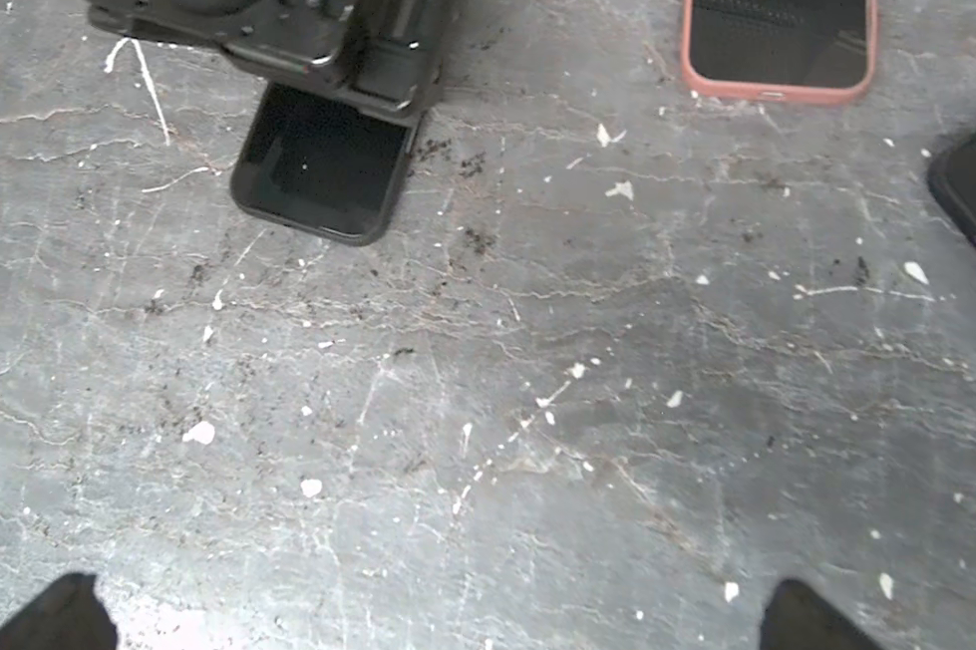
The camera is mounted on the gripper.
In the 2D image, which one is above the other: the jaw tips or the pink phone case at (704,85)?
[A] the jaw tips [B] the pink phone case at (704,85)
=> B
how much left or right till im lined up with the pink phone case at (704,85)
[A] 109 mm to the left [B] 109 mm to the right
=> B
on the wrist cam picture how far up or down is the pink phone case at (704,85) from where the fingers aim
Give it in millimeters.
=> 11 mm up
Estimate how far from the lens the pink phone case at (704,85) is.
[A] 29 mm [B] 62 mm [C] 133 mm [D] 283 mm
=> D
